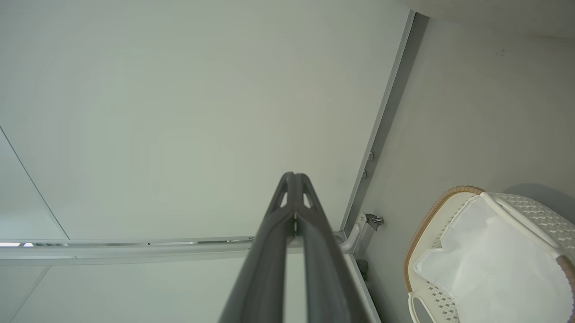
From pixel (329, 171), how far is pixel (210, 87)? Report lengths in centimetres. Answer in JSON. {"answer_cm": 51.1}
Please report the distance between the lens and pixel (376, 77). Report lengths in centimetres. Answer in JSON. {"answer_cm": 67.6}
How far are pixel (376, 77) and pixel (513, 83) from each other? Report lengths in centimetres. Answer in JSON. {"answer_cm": 33.1}
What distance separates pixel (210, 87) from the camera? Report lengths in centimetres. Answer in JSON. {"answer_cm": 64.4}
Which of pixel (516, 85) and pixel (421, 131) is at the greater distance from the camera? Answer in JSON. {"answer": "pixel (421, 131)"}
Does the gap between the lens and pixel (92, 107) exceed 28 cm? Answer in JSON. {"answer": true}
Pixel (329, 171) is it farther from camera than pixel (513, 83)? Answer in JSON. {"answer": true}
